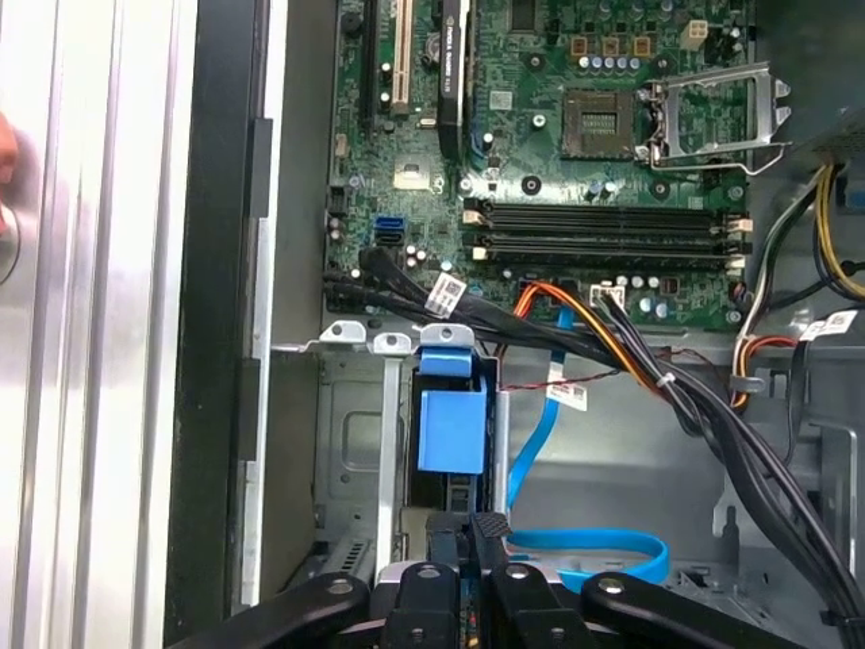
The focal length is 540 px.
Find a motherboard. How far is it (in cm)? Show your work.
Position in the image: (500, 122)
Edge pixels: (332, 162), (744, 165)
Size in the image = √((744 − 332)² + (165 − 162)²) = 412 px
Actual size ≈ 23.3 cm
Distance = focal length × actual size ÷ size in the image = 540 × 23.3 ÷ 412 = 30.5 cm
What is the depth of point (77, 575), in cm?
34.1
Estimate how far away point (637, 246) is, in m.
0.298
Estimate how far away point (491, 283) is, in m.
0.312
